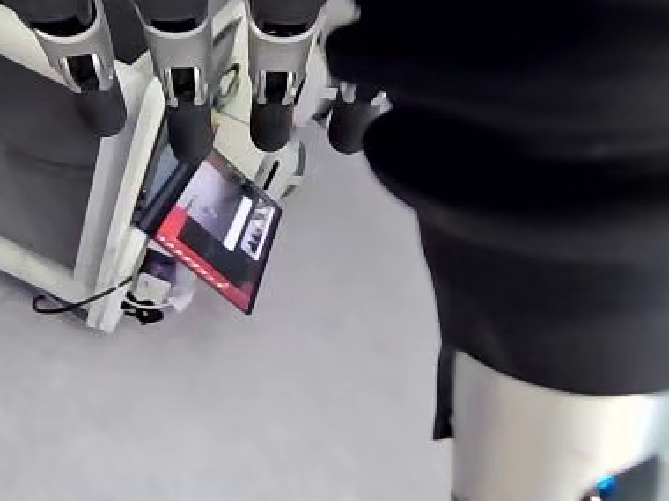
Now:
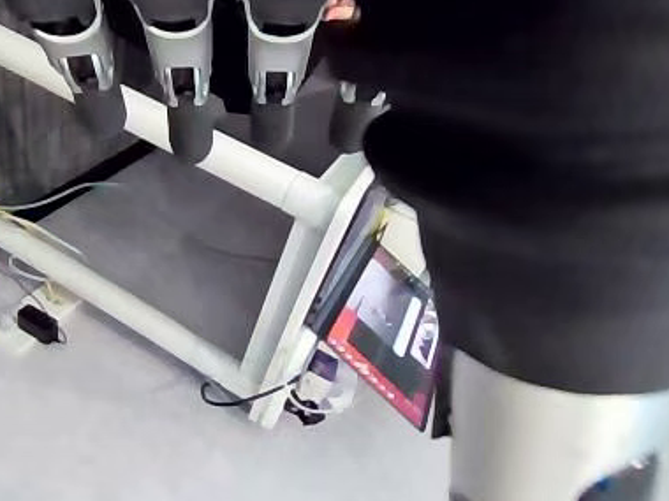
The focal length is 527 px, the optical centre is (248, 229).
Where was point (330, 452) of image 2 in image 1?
[170, 349]
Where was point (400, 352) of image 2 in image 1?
[230, 246]
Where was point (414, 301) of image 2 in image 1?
[245, 200]
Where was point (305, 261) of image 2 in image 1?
[123, 155]
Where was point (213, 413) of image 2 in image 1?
[49, 325]
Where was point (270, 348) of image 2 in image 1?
[99, 250]
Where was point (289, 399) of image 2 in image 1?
[125, 301]
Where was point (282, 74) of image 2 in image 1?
on the gripper
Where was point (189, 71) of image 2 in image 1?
on the gripper
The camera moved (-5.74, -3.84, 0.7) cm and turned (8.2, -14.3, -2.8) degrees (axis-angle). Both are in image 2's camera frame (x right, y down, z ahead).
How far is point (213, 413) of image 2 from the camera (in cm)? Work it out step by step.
In image 1: (49, 325)
Lens distortion: small
With the camera's turn undone = (49, 325) rotated by (-8.2, 14.3, 2.8) degrees = (179, 391)
Shift in x = 179 − 213 = -34 px
Pixels from centre = 179 − 248 = -69 px
Depth = (focal length × move right − pixels from centre × move ahead) / shift = (527 × (-5.74) − (-69) × 0.7) / (-34) = (-3024.98 − (-48.3)) / (-34) = -2976.68 / (-34) = 87.5 cm
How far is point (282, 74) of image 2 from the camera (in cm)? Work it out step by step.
In image 1: it moves with the camera, so can't triangulate
Depth ≈ 13.2 cm
